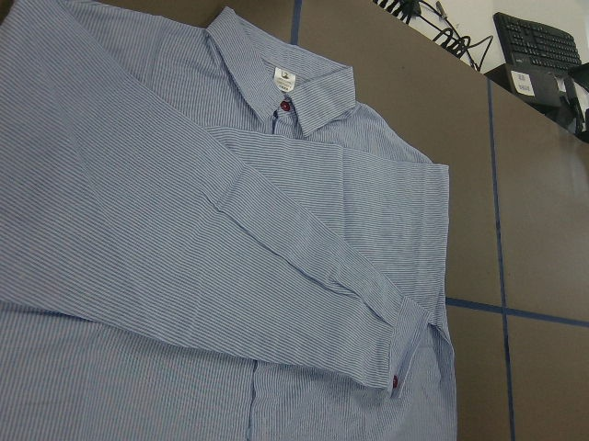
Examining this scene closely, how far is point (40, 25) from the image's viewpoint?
33.7 centimetres

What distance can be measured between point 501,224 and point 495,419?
0.29 metres

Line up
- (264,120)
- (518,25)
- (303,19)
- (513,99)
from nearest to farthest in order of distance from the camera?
(264,120)
(303,19)
(513,99)
(518,25)

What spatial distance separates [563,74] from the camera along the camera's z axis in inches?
44.32

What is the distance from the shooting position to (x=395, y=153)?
1.829 ft

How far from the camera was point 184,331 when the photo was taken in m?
0.34

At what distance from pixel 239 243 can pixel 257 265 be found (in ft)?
0.09

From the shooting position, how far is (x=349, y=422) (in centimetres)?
42.9

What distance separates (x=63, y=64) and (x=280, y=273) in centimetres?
25.6

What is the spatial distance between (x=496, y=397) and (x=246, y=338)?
1.323ft

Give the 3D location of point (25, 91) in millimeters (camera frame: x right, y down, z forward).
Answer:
(-203, -100, 322)

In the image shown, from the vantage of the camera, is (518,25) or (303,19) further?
(518,25)

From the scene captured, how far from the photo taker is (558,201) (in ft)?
2.66

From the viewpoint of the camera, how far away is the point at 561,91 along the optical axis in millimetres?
1067

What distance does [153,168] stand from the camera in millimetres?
365

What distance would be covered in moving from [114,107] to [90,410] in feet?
0.78

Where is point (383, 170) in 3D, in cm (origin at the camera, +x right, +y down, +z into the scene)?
(11.1, -6.6, 53.7)

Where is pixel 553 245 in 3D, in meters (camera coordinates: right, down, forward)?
(0.463, 0.041, 0.765)

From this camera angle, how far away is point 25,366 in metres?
0.29

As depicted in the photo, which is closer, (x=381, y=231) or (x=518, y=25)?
(x=381, y=231)

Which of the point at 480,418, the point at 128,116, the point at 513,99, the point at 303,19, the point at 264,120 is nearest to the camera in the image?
the point at 128,116

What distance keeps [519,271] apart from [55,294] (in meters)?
0.65

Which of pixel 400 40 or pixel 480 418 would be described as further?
pixel 400 40
